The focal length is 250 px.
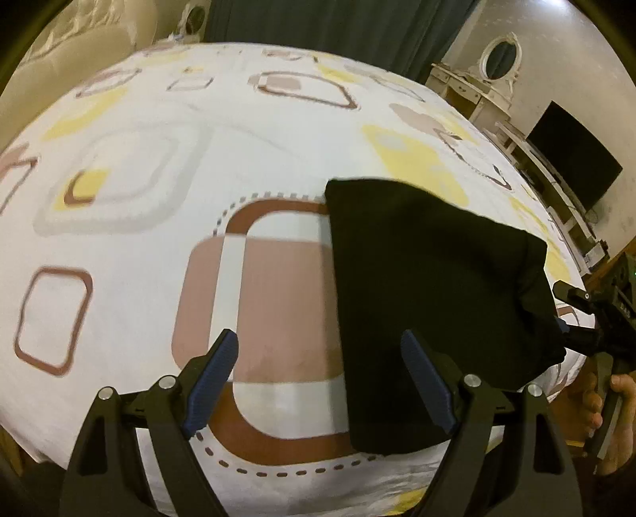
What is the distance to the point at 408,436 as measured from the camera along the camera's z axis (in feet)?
0.376

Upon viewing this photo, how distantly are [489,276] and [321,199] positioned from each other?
0.604 feet

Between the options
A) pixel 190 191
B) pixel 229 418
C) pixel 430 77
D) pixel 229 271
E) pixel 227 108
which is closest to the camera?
pixel 229 418

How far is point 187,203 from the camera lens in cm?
20.0

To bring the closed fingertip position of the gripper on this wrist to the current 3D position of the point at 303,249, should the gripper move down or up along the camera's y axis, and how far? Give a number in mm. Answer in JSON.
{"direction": "up", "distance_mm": 49}

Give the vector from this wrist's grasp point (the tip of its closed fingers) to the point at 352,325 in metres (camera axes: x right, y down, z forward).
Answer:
(0.021, 0.002, 0.018)

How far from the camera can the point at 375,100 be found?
53.5 cm

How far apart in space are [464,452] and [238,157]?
307mm

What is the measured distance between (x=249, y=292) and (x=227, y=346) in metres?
0.071

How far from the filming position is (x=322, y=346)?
16.3cm

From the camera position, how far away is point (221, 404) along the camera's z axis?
0.409 ft

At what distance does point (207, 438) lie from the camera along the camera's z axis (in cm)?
10.9

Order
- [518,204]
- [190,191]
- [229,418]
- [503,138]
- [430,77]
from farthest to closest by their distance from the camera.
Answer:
1. [430,77]
2. [503,138]
3. [518,204]
4. [190,191]
5. [229,418]

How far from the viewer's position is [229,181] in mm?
228

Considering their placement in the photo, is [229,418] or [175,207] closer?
[229,418]

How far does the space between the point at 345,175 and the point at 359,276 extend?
0.165m

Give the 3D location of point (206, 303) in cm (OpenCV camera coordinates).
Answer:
(-8.0, 2.6, 15.8)

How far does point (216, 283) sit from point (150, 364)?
0.078m

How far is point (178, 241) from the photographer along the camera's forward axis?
0.582ft

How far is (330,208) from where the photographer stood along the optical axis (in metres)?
0.209

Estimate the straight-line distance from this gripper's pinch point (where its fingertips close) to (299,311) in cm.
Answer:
4.5

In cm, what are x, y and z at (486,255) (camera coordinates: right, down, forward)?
(15.5, -1.0, 18.6)

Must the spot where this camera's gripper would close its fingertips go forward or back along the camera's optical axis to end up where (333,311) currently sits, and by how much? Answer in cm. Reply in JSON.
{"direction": "forward", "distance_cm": 5.0}

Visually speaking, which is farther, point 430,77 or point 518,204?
point 430,77

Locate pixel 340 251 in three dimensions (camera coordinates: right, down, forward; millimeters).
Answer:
(16, -11, 179)

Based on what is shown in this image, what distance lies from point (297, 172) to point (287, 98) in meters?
0.264
